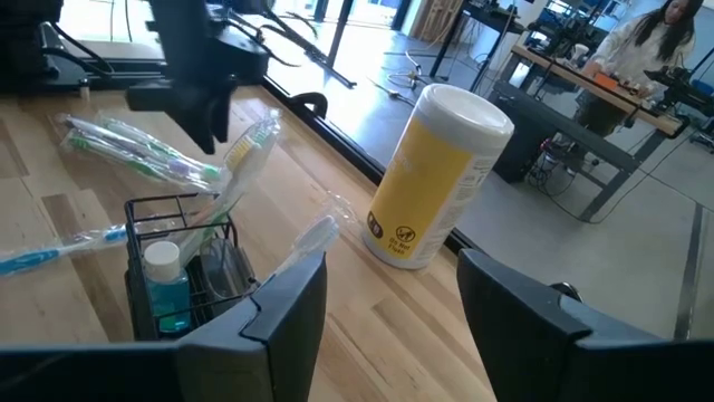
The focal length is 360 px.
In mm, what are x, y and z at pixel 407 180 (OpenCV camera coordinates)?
(48, -22, 405)

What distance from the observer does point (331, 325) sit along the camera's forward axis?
0.367 meters

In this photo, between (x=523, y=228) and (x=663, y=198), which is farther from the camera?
(x=663, y=198)

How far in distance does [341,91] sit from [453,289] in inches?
109.78

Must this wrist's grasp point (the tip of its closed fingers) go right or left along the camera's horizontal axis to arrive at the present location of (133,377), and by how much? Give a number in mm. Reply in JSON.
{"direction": "left", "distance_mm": 33}

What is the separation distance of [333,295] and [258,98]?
45.7 cm

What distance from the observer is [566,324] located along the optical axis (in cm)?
6.2

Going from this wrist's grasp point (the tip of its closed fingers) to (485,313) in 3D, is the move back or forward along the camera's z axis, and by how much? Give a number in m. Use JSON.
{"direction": "back", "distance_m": 0.022}

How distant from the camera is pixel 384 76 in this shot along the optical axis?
3645 millimetres

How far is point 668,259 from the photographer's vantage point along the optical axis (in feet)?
8.711

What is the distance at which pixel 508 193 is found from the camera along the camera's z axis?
2.698 metres

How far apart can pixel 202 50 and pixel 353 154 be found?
306mm

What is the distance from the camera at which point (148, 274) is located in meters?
0.250

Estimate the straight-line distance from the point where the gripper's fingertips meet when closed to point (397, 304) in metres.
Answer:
0.325

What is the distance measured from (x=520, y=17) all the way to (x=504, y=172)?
132.1 centimetres

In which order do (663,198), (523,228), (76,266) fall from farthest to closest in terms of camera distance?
1. (663,198)
2. (523,228)
3. (76,266)

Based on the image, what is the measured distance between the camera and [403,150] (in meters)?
0.406

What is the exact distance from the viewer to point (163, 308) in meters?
0.271

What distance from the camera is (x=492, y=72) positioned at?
339.8 cm

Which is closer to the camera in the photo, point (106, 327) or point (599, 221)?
point (106, 327)

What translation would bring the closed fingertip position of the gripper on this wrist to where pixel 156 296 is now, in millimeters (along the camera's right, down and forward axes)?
(-163, 52, 153)

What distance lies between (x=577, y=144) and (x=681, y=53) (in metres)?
0.900

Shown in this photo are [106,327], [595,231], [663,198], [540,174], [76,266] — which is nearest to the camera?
[106,327]

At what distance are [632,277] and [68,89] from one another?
2859mm

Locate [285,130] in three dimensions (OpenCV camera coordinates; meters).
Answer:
(-0.141, -0.124, 0.637)

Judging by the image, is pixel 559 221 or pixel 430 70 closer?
pixel 559 221

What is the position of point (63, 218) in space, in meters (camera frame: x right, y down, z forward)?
(-0.301, 0.018, 0.355)
